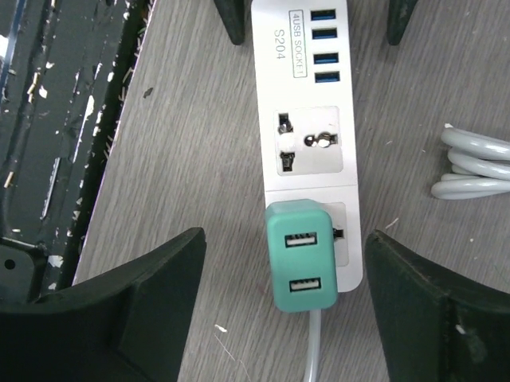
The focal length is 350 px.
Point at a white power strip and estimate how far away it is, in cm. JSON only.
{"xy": [301, 32], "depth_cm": 17.3}
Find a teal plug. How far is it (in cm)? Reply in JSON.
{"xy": [299, 223], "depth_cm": 13.3}
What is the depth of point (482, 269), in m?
0.213
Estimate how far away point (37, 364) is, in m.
0.056
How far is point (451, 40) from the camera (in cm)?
20.3
